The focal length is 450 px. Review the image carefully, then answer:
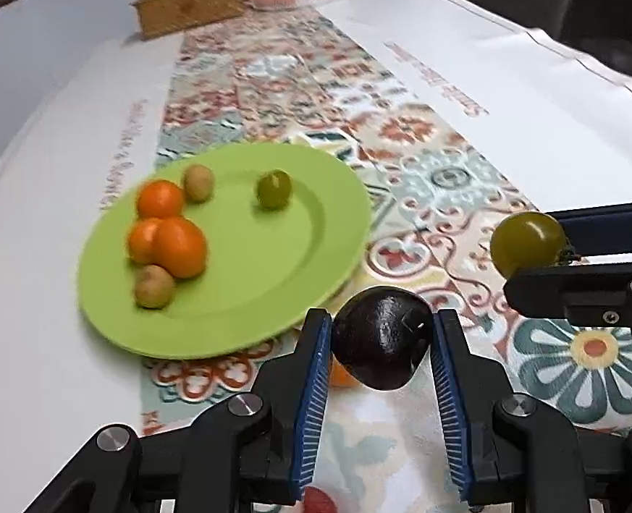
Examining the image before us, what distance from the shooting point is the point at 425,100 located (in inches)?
17.86

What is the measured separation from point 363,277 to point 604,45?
2.39m

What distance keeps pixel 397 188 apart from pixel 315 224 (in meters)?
0.08

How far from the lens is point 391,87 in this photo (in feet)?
1.60

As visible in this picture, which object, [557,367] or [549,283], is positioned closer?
[549,283]

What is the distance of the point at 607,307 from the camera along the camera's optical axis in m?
0.11

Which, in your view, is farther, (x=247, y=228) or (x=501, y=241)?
(x=247, y=228)

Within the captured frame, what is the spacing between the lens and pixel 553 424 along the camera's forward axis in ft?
0.23

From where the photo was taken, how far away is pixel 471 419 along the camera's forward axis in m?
0.08

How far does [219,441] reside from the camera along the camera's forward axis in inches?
2.99

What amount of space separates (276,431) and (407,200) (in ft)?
0.89

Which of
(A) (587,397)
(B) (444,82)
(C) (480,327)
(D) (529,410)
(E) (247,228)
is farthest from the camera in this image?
(B) (444,82)

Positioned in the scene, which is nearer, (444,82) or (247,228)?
(247,228)

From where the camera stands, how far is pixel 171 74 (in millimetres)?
659

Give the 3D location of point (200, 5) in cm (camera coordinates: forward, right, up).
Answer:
(88.1, -28.3, 56.0)

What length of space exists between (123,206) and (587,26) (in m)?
2.37

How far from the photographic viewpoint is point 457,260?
0.28 meters

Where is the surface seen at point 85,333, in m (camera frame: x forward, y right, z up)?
(0.282, -0.164, -0.057)

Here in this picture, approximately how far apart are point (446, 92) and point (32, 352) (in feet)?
1.57

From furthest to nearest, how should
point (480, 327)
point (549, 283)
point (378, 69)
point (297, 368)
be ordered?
point (378, 69), point (480, 327), point (549, 283), point (297, 368)

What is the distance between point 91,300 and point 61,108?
560mm

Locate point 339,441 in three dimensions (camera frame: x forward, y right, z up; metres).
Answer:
(0.206, 0.009, -0.091)

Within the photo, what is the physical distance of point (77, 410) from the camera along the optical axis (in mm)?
237
